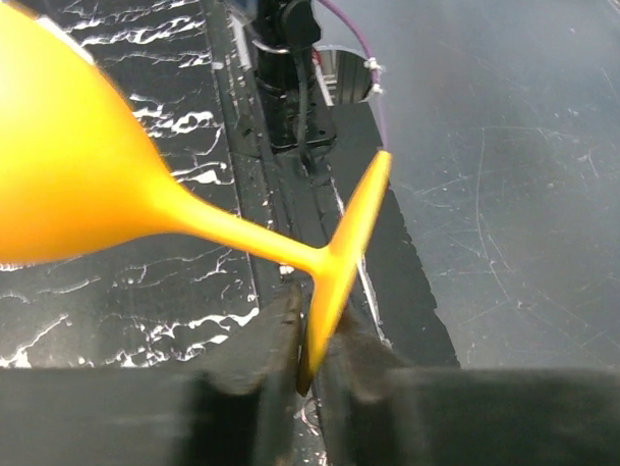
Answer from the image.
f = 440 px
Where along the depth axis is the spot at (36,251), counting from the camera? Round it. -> 12 cm
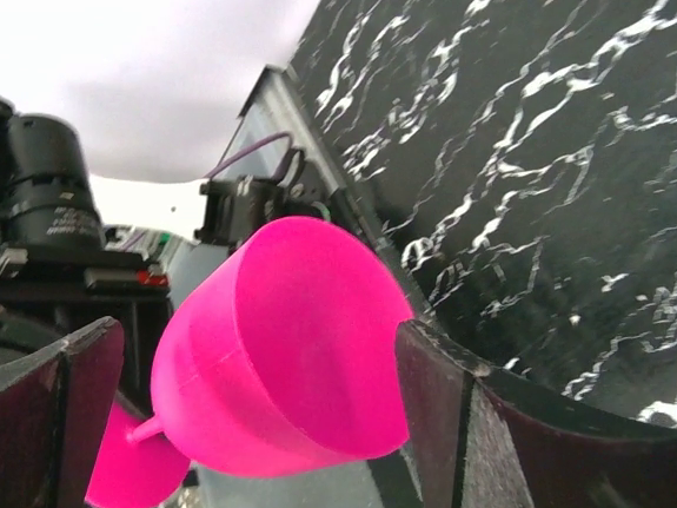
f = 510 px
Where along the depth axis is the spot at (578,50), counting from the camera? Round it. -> 39 cm
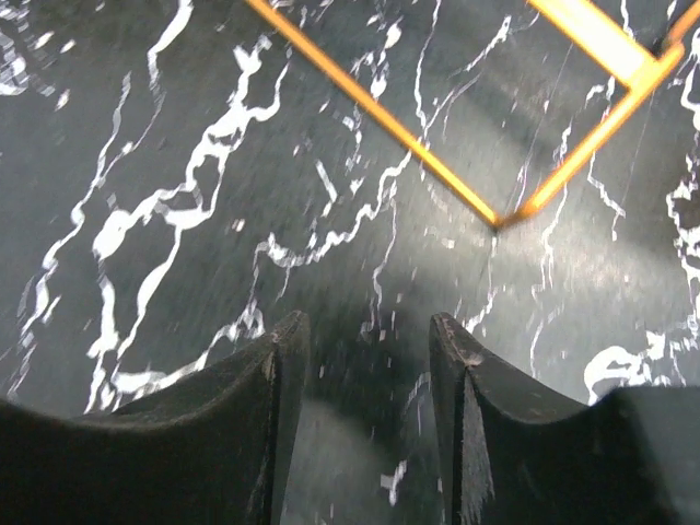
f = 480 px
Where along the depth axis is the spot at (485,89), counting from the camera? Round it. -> 19 cm
